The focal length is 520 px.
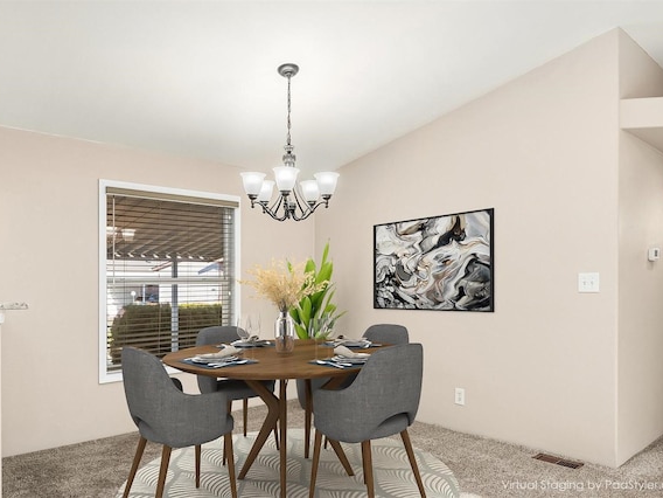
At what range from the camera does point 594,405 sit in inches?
130

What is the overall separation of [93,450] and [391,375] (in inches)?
90.8

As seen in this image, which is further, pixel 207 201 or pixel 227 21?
pixel 207 201

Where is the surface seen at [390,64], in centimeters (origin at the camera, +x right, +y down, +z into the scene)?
(37, -117, 332)

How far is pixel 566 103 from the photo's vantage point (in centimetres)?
347

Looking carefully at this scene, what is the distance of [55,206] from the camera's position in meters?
3.66

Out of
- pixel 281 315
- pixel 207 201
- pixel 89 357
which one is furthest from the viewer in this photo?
pixel 207 201

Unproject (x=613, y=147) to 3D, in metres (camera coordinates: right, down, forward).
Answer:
(1.73, -0.62, 3.25)

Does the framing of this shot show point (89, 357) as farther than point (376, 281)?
No

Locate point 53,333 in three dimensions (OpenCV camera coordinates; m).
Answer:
(-1.95, 0.59, 3.62)

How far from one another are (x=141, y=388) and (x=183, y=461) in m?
1.16

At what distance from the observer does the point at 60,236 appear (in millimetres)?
3678

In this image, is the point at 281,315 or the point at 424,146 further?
the point at 424,146

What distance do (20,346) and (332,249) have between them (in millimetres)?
2784

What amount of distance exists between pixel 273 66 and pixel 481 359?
2526 mm

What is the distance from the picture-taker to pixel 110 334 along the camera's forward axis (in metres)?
3.97

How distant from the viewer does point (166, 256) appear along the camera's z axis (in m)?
4.32

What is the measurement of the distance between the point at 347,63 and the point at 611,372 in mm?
2490

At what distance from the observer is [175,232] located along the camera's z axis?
438 cm

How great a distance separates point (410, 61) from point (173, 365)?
230cm

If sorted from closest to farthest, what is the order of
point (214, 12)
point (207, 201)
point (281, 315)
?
point (214, 12) < point (281, 315) < point (207, 201)

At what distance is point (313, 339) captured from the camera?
3738 millimetres

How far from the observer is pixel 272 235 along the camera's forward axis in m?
5.01
